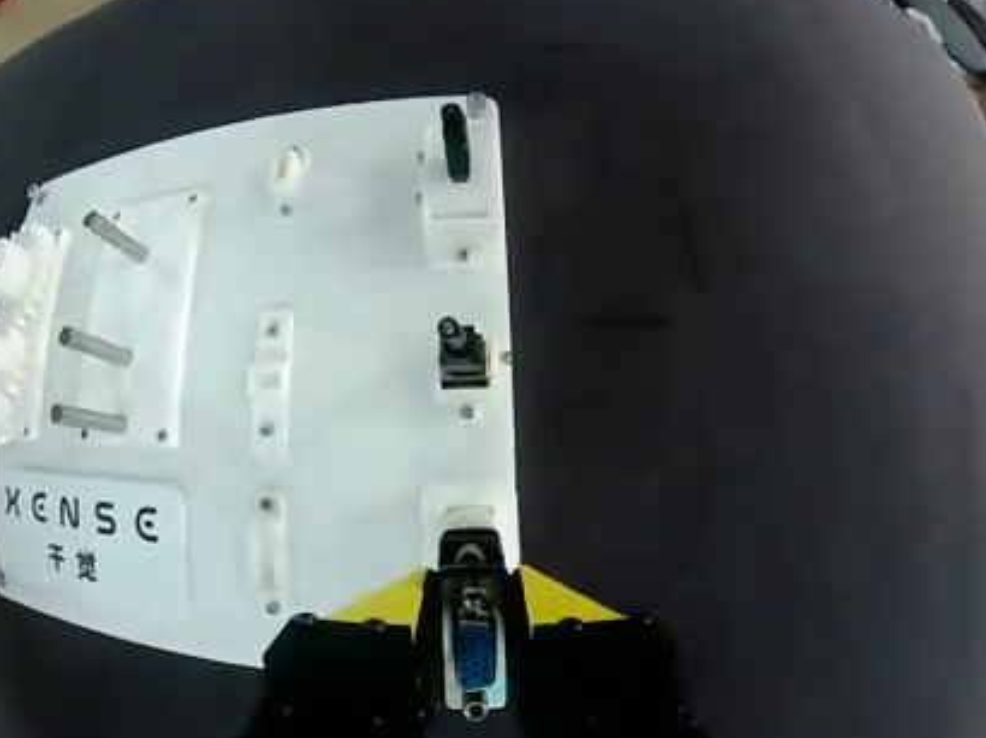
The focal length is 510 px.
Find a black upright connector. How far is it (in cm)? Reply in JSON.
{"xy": [458, 138], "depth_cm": 16.0}
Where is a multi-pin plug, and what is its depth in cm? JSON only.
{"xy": [472, 647], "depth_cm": 11.3}
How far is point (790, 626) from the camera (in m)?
0.185
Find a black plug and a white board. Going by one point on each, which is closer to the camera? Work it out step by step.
Black plug: at (462, 349), depth ≈ 17.0 cm
White board: at (359, 268), depth ≈ 19.8 cm
Comparison: 17.0 < 19.8
Answer: black plug
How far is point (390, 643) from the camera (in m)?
0.087
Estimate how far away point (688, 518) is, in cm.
19.2
